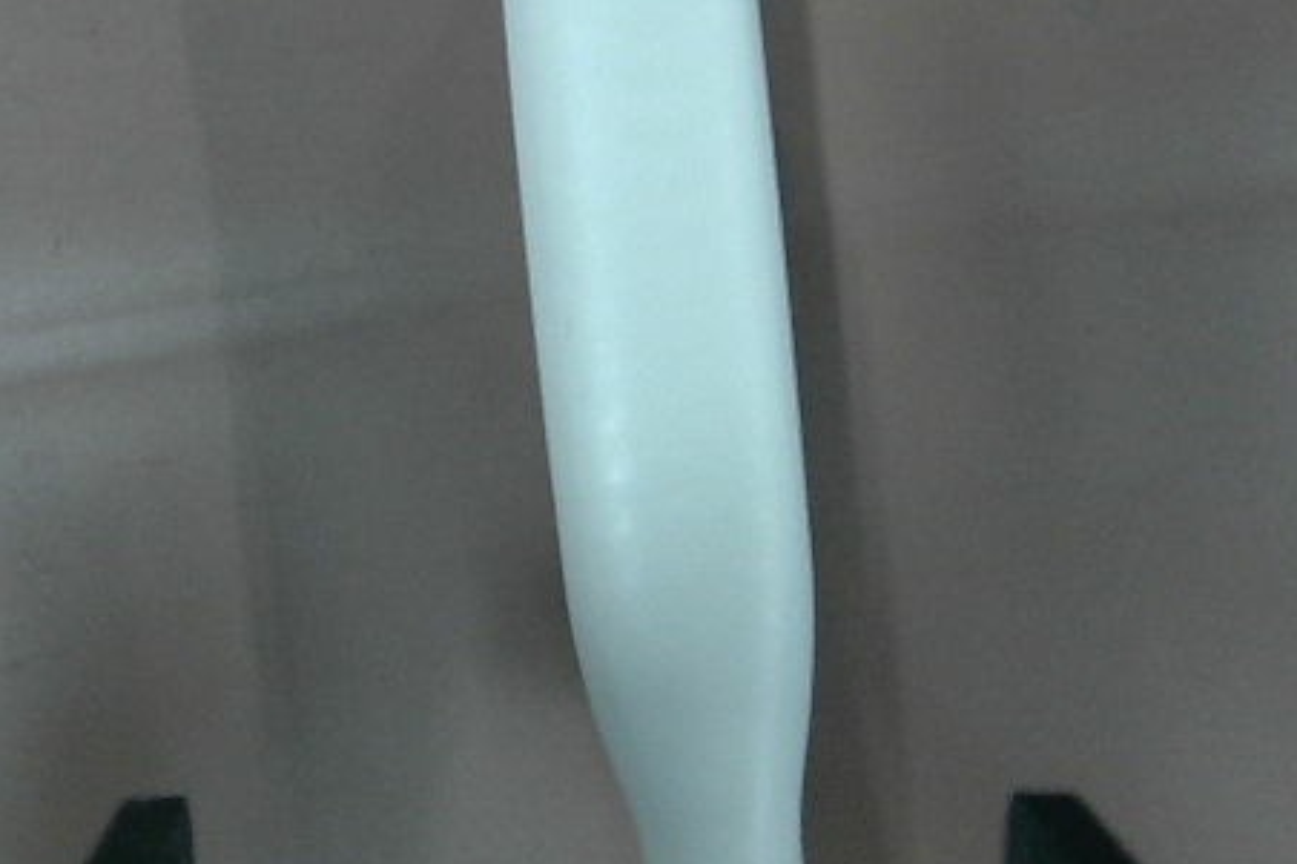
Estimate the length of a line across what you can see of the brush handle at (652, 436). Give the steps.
True size ≈ 3.8 cm
Endpoints: (550, 447), (798, 422)
Size in pixels = sqrt((798 - 550)^2 + (447 - 422)^2) = 249 px
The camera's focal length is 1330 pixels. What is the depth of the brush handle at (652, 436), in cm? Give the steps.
Distance = focal length * true size / size in pixels = 1330 * 3.8 / 249 = 20.3 cm
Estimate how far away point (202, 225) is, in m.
0.259
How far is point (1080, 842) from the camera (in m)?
0.133
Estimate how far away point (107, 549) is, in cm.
25.9
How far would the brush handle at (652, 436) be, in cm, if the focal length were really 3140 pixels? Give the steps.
Distance = focal length * true size / size in pixels = 3140 * 3.8 / 249 = 47.9 cm
